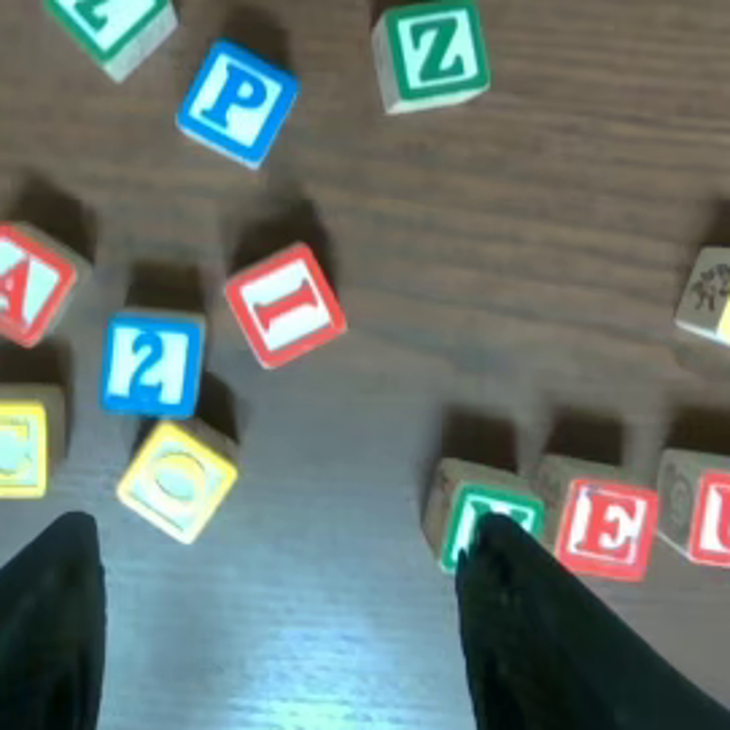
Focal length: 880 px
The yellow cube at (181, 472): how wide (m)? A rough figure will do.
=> 0.03
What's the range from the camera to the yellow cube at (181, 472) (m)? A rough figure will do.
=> 0.28
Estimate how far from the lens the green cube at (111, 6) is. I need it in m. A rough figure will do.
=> 0.27
